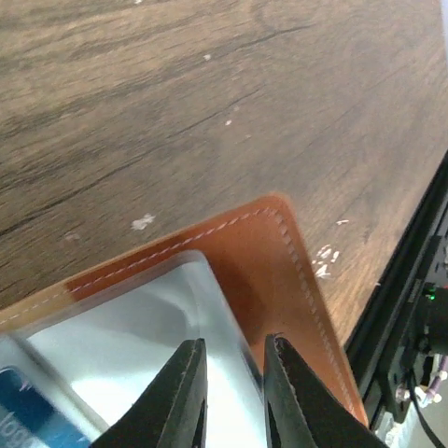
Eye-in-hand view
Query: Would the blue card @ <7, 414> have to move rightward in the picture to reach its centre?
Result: yes
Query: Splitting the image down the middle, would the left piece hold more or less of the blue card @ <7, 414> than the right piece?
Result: more
